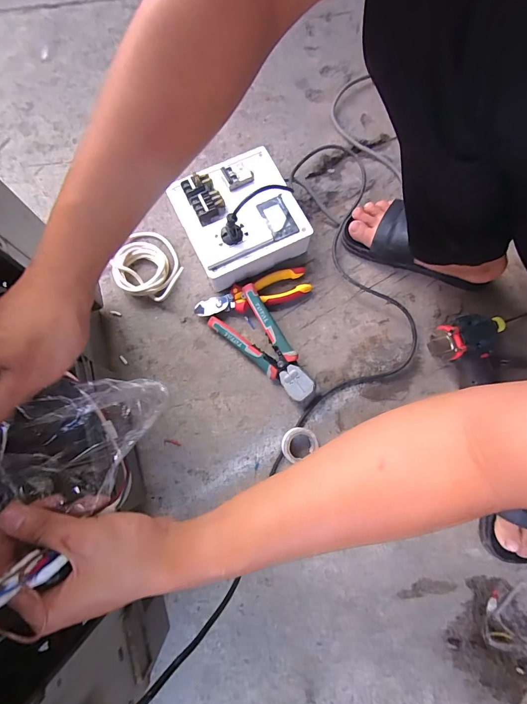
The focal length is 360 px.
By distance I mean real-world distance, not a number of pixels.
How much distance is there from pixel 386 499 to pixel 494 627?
463 mm

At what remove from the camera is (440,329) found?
1.840 feet

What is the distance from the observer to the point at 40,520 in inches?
10.15

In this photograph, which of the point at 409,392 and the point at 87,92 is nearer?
the point at 409,392

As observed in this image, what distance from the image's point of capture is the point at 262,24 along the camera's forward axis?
0.239m

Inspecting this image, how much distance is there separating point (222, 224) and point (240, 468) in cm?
39.1

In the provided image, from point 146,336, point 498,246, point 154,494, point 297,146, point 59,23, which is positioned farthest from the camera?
point 59,23

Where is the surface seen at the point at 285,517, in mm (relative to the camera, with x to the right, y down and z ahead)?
(18, 128, 282)

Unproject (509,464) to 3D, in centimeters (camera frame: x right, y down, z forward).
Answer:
(15.6, 7.1, 22.8)

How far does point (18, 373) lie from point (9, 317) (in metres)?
0.038

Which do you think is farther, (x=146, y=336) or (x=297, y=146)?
(x=297, y=146)

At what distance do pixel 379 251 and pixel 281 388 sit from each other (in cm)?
29.2

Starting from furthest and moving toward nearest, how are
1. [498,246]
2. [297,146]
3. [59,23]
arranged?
[59,23], [297,146], [498,246]

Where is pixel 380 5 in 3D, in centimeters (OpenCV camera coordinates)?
(8.2, -24.4, 24.5)

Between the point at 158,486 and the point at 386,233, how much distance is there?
0.555m

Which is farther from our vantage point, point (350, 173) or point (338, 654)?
point (350, 173)

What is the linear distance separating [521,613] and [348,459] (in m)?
0.490

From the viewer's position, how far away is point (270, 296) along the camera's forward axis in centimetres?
60.9

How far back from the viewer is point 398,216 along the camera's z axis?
59.5 cm

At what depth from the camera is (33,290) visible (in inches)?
9.56

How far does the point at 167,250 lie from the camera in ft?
2.120

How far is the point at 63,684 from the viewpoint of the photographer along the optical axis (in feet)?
0.846

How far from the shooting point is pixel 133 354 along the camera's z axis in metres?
0.614
